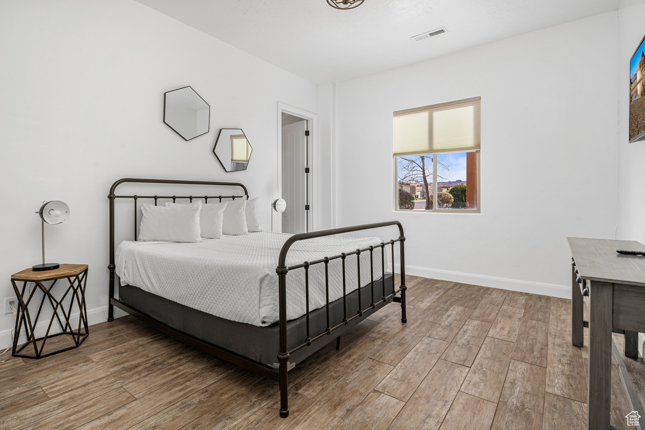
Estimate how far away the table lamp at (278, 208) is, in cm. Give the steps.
Endpoints: (272, 200), (273, 231)
Real size ~ 37.6 cm
Size in the image = sqrt((273 - 272)**2 + (231 - 200)**2) = 31 px
Focal length ~ 320 px
Depth = focal length * real size / size in the image = 320 * 37.6 / 31 = 388.1 cm
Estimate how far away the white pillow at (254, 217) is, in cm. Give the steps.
Endpoints: (250, 199), (255, 231)
Real size ~ 35.1 cm
Size in the image = sqrt((255 - 250)**2 + (231 - 199)**2) = 32 px
Depth = focal length * real size / size in the image = 320 * 35.1 / 32 = 351.0 cm
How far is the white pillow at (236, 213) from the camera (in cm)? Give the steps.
Endpoints: (237, 199), (239, 234)
Real size ~ 35.5 cm
Size in the image = sqrt((239 - 237)**2 + (234 - 199)**2) = 35 px
Depth = focal length * real size / size in the image = 320 * 35.5 / 35 = 324.6 cm
